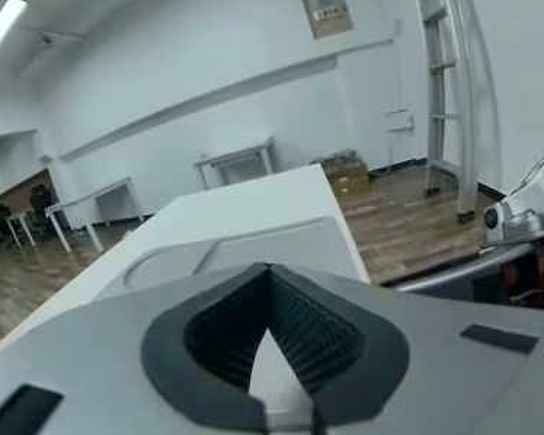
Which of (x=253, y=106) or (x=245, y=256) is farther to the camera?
(x=253, y=106)

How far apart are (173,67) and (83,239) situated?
3089 millimetres

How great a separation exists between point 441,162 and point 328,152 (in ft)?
4.182

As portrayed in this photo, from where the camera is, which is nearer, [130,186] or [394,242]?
[394,242]

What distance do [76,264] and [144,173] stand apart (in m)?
1.518

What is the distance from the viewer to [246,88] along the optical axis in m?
2.225

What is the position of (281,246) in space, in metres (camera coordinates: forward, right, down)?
(0.229, 0.010, 0.030)

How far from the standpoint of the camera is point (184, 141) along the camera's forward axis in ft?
8.540

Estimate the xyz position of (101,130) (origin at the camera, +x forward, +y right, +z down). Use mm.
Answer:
(2566, -2540, -1138)

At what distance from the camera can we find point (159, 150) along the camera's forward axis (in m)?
2.694

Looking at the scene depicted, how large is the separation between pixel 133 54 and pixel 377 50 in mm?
3062

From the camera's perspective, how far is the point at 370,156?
240.3 centimetres

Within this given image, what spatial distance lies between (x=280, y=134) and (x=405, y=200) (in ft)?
4.992

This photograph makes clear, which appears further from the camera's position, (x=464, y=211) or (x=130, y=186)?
(x=130, y=186)

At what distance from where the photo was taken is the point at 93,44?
194.6cm

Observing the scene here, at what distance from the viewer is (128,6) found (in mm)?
1685

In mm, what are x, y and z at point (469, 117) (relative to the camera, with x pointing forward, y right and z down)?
(979, 1215, -525)

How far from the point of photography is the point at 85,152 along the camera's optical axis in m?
2.851

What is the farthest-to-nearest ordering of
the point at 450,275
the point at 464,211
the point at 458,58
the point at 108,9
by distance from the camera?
the point at 108,9 → the point at 464,211 → the point at 458,58 → the point at 450,275

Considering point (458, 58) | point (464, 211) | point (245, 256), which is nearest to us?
point (245, 256)

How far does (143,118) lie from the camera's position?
246.7 centimetres

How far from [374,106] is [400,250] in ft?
5.519

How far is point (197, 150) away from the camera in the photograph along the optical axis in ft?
8.662
